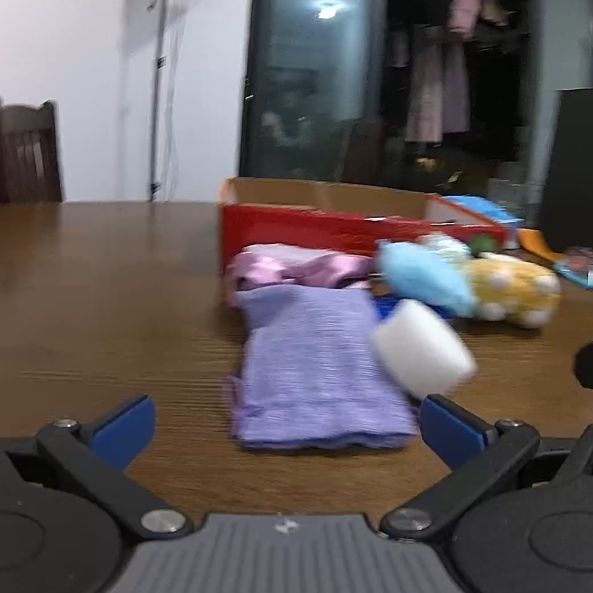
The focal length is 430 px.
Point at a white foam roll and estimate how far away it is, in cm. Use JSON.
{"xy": [423, 356], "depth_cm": 22.7}
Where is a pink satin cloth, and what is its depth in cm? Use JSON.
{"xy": [296, 267], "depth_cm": 32.8}
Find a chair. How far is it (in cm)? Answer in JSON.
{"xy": [23, 152], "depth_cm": 86.1}
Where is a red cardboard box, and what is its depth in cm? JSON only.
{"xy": [347, 225], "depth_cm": 41.6}
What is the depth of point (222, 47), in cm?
171.6
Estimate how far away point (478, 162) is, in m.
3.350
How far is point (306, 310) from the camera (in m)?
0.265
